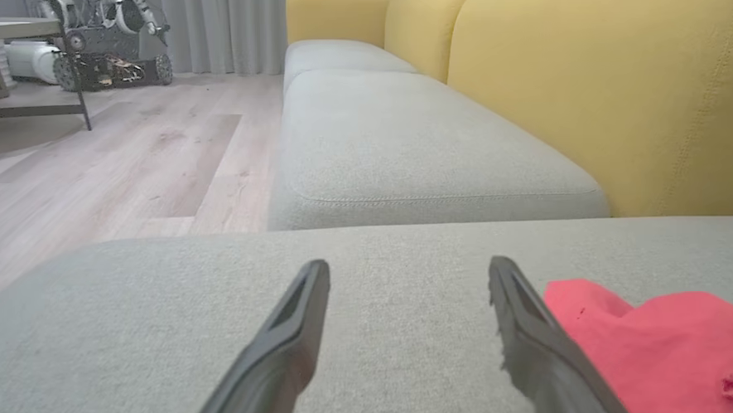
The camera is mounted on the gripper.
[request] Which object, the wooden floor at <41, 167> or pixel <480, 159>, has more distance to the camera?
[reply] the wooden floor at <41, 167>
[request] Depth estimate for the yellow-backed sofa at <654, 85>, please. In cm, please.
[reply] 62.1 cm
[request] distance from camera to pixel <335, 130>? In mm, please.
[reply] 792 mm
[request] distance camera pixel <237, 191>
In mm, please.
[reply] 1397 mm
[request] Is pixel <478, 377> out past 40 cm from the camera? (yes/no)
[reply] no
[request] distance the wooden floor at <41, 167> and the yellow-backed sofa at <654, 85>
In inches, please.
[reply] 74.8 in
